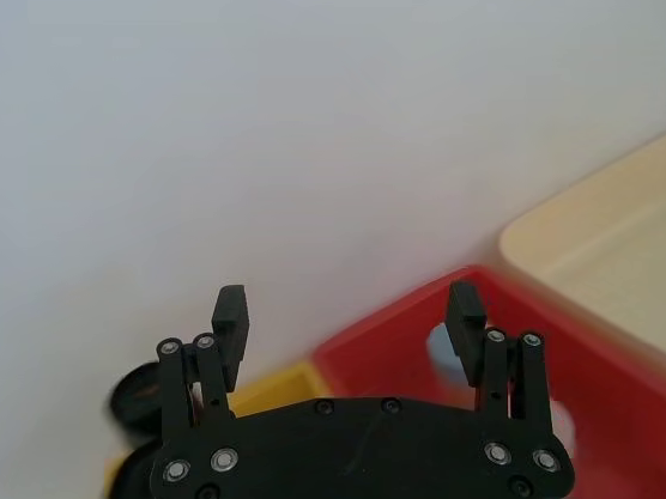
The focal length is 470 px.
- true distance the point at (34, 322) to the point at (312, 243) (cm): 20.1
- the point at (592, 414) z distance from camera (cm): 35.4
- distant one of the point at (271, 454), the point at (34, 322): point at (34, 322)
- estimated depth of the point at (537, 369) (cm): 14.0
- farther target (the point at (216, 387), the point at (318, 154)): point at (318, 154)
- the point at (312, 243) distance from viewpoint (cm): 38.3
